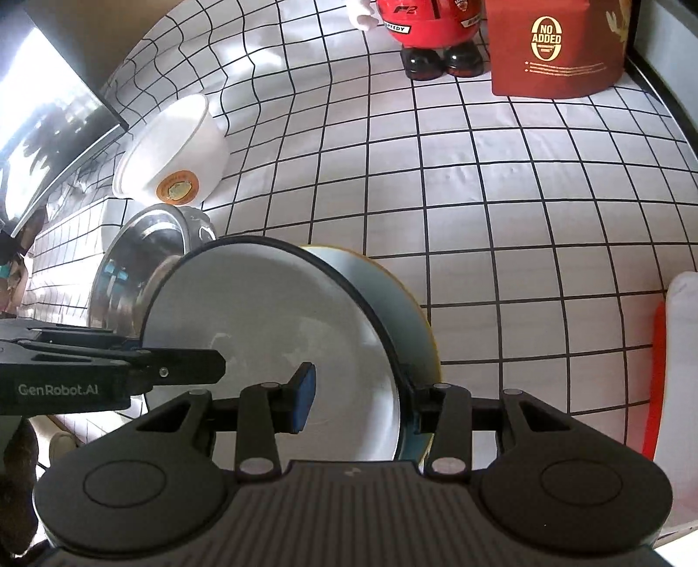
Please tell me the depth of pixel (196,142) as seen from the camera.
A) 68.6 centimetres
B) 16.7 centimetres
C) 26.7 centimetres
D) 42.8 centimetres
C)

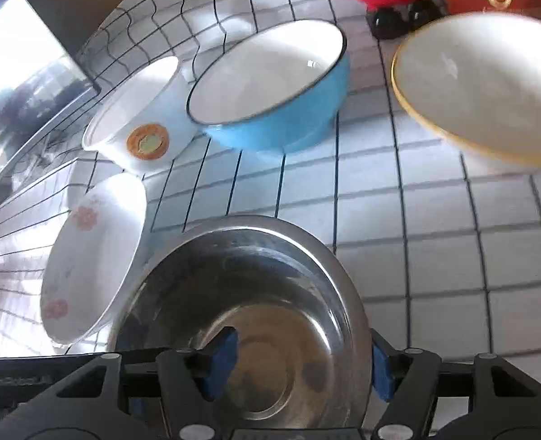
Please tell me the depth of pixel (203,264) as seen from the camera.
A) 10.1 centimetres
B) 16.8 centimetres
B)

